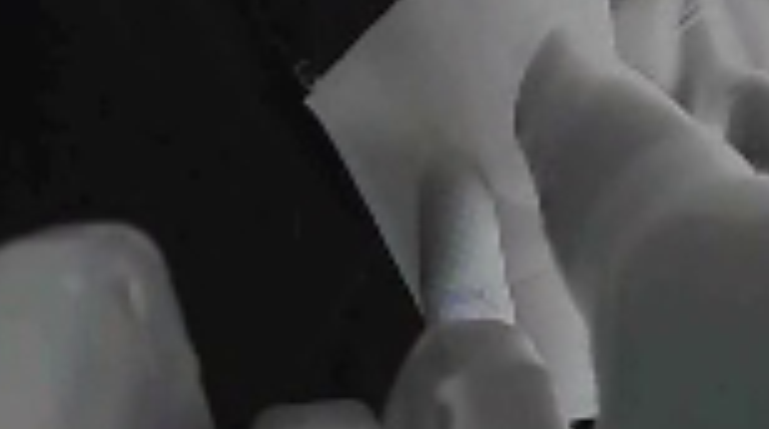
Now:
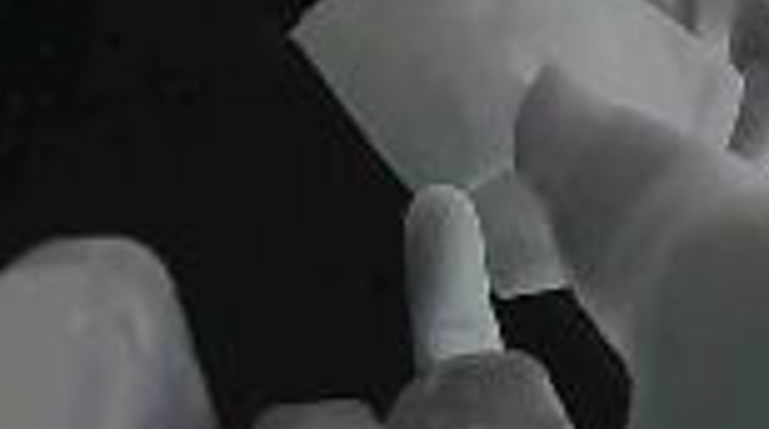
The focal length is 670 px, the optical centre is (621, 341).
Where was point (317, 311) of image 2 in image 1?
[273, 367]
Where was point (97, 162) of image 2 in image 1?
[54, 194]
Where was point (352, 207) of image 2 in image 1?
[313, 261]
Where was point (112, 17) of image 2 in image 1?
[79, 45]
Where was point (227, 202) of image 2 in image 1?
[186, 247]
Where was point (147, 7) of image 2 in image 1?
[115, 38]
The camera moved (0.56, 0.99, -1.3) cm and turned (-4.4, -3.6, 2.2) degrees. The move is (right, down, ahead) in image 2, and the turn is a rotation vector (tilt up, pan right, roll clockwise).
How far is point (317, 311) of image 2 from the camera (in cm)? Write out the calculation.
In image 1: (273, 367)
Lens distortion: too large to triangulate
Depth by eye: about 64.7 cm
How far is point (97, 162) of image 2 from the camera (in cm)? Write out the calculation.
In image 1: (54, 194)
Lens distortion: too large to triangulate
Depth by eye: about 47.8 cm
